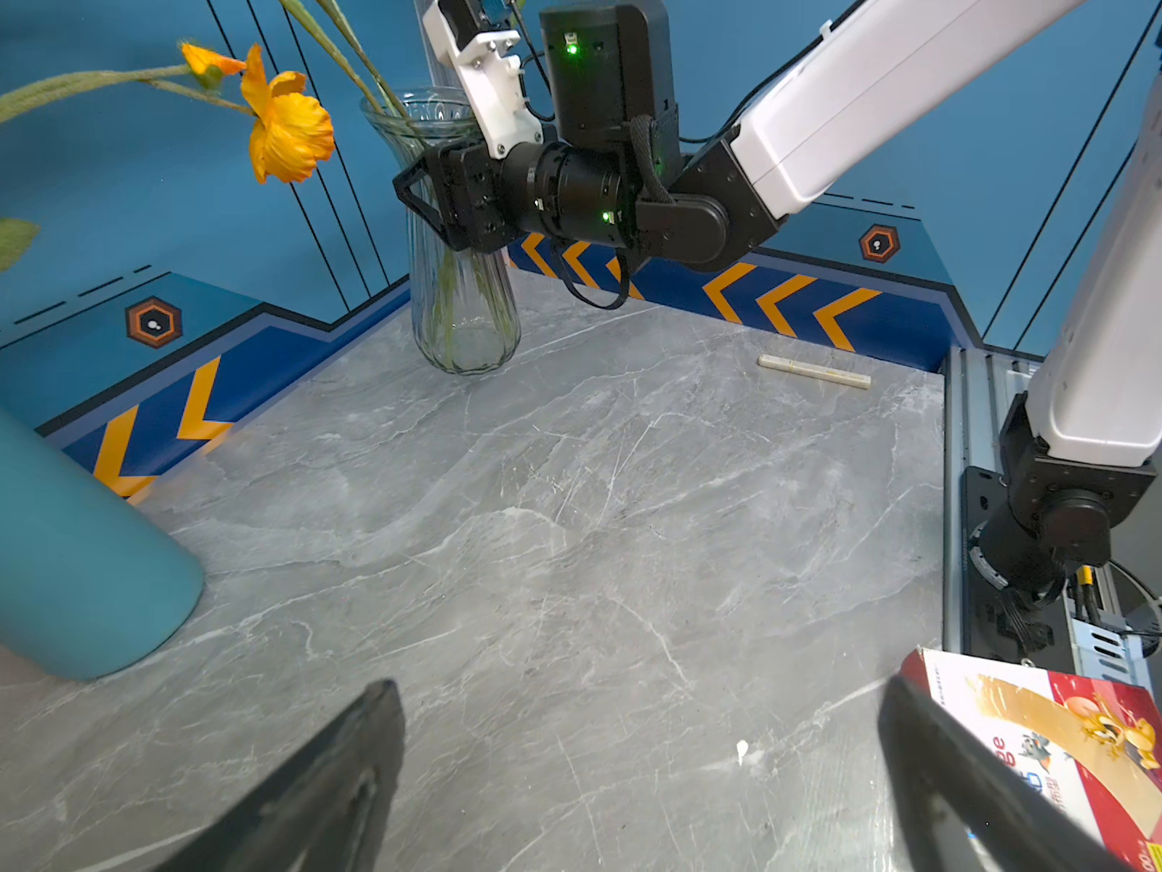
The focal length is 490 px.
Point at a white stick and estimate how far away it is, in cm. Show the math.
Position in the image: (770, 361)
Opposite edges: (758, 358), (871, 383)
Size in the image = √((871 - 758)² + (383 - 358)²) = 116 px
Real size ≈ 13.5 cm
Depth = focal length · real size / size in the image = 490 · 13.5 / 116 = 57.0 cm
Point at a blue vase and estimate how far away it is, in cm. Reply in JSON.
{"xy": [82, 586], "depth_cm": 31.7}
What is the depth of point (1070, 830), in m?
0.060
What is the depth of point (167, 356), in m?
0.496
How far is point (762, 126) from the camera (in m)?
0.255
